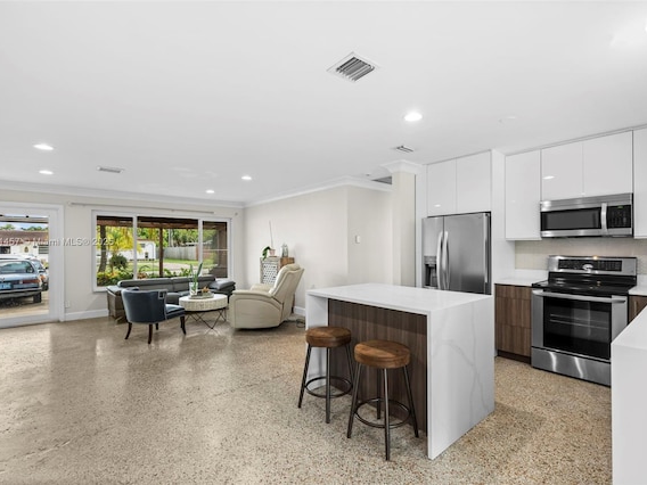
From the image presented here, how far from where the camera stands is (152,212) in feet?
24.5

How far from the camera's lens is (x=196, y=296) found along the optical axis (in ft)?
18.6

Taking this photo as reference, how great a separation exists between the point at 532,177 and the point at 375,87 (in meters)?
2.57

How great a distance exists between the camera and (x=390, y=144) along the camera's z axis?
390 cm

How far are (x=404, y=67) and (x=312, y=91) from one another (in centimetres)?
71

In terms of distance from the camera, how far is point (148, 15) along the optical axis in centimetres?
177

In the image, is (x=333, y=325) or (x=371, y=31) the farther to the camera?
(x=333, y=325)

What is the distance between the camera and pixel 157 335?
5314 mm

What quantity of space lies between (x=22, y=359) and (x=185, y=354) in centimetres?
194

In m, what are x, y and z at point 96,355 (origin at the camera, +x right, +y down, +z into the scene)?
(-2.81, 1.41, 4.36)

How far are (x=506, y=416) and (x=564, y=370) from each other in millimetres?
1300

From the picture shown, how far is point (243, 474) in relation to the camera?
6.78 feet

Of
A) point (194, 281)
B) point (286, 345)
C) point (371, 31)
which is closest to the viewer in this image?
point (371, 31)

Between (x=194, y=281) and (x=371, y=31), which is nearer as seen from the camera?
(x=371, y=31)

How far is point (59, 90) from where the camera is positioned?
103 inches

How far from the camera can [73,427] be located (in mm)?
2649

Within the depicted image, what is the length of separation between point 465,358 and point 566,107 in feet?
7.39

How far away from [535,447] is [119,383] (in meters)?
3.65

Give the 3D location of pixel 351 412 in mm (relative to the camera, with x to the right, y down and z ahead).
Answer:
(197, 1182, 2390)

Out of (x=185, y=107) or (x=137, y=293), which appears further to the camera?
(x=137, y=293)

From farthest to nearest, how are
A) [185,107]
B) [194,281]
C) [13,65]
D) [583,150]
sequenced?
[194,281] → [583,150] → [185,107] → [13,65]

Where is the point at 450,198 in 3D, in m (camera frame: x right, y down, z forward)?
(1.68, -0.58, 4.50)

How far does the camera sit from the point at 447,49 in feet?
6.72
